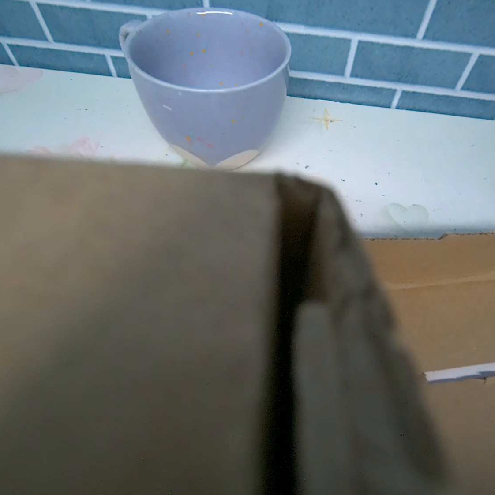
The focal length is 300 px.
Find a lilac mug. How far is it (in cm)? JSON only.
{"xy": [208, 76], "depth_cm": 27.2}
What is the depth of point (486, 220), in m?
0.252
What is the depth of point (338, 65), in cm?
33.4
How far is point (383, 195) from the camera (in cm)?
26.0
